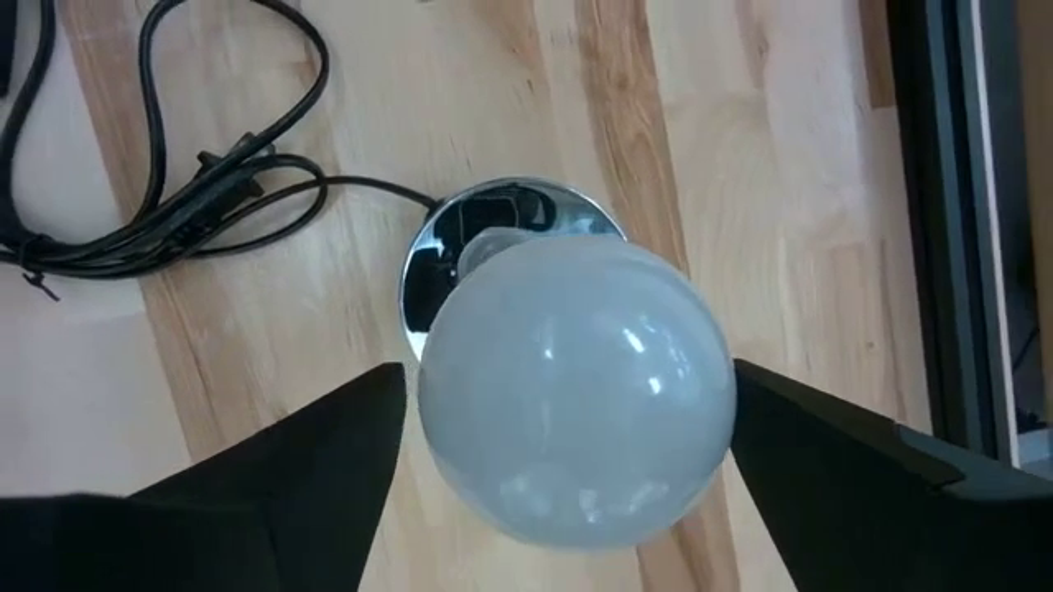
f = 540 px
> Find the true width of the bulb.
0.054 m
> From the camera, how far is the bulb?
0.084 m
